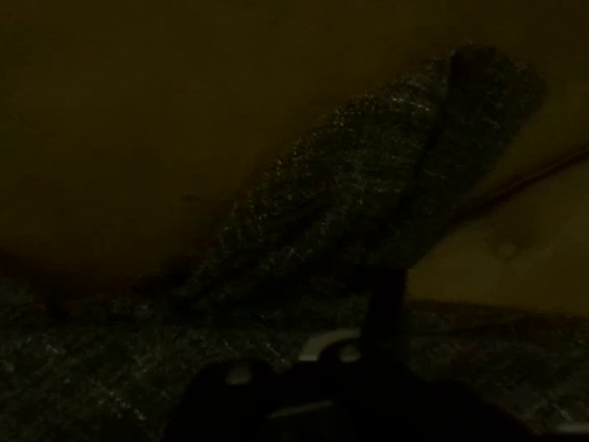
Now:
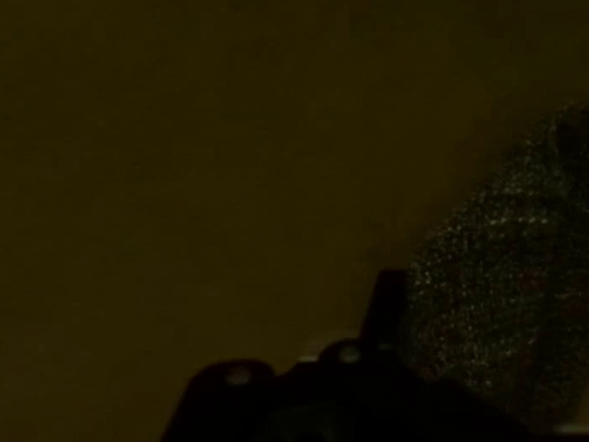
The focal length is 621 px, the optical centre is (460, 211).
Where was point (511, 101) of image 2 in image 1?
[433, 28]
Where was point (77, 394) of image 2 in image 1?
[92, 112]
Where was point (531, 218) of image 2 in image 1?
[419, 105]
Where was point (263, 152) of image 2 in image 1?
[258, 1]
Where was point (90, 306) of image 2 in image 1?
[117, 58]
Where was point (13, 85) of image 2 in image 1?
out of view
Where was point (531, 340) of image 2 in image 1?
[397, 189]
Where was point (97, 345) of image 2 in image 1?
[114, 85]
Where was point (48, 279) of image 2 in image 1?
[97, 31]
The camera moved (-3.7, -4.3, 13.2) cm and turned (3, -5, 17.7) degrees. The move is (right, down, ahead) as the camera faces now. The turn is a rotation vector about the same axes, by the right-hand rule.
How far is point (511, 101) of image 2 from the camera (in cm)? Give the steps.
Same point in image 1: (433, 28)
Lens distortion: small
With the camera's turn undone = (433, 28) rotated by (-3, 5, -17.7) degrees = (438, 71)
Shift in x = 438 - 511 = -73 px
Pixels from centre = 438 - 460 = -22 px
Depth = (focal length * move right - pixels from centre * move ahead) / shift = (621 * (-3.7) - (-22) * 13.2) / (-73) = (-2297.7 - (-290.4)) / (-73) = -2007.3 / (-73) = 27.5 cm
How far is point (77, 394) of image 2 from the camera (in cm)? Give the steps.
Same point in image 1: (92, 112)
Lens distortion: small
With the camera's turn undone = (92, 112) rotated by (-3, 5, -17.7) degrees = (155, 251)
Shift in y = 251 - 394 = -143 px
Pixels from centre = 251 - 211 = 40 px
Depth = (focal length * move down - pixels from centre * move ahead) / shift = (621 * (-4.3) - 40 * 13.2) / (-143) = (-2670.3 - 528) / (-143) = -3198.3 / (-143) = 22.4 cm
